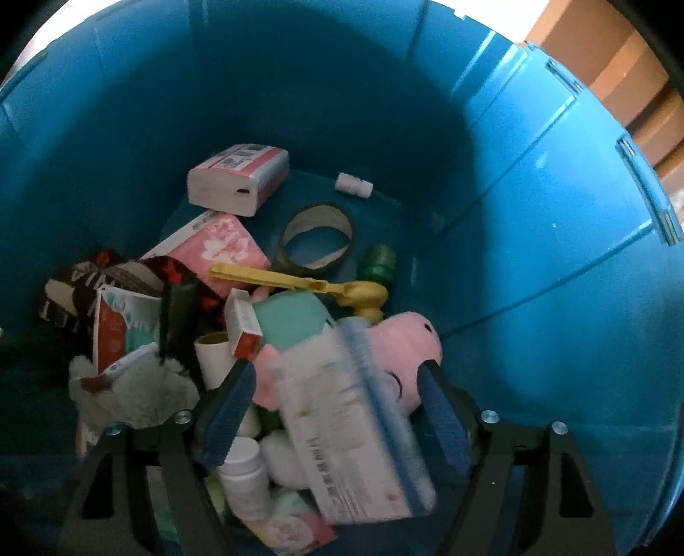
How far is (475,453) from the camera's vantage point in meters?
0.061

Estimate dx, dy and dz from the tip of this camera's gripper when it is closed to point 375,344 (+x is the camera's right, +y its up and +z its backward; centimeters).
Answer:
(2.2, 0.1, -3.4)

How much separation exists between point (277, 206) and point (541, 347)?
29.7cm

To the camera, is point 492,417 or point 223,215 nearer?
point 492,417

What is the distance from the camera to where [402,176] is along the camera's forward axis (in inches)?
11.87

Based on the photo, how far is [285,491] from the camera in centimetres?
19.0

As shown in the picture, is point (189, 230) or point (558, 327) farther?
point (189, 230)

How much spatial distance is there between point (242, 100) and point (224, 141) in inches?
2.99

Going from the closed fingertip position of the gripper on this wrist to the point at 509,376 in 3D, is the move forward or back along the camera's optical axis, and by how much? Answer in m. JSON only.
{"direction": "back", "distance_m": 0.029}

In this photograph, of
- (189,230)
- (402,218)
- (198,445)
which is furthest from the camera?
(402,218)

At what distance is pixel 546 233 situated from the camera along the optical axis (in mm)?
97

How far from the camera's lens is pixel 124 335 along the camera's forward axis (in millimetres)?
140

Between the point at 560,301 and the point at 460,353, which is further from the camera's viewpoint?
the point at 460,353

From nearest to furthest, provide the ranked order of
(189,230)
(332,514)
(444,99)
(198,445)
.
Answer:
1. (198,445)
2. (332,514)
3. (444,99)
4. (189,230)

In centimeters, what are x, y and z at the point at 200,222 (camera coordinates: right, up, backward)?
(-14.9, 7.2, -25.0)

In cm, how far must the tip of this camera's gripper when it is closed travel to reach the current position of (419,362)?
5.8

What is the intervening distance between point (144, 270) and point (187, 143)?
18.4 centimetres

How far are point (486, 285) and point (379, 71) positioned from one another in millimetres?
216

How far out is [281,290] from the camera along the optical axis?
0.247 m

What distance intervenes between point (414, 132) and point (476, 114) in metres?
0.078

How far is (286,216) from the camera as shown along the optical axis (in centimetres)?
30.0

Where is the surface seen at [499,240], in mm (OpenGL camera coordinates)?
(95, 29, -134)

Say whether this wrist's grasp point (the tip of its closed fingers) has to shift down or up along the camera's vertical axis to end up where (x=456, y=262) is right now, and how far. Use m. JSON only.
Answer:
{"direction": "up", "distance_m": 0.056}

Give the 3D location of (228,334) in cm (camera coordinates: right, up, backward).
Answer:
(-8.9, -3.7, -19.9)

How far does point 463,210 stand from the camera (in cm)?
18.4

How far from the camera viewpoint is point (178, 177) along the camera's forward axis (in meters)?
0.267

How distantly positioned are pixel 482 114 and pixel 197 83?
306 millimetres
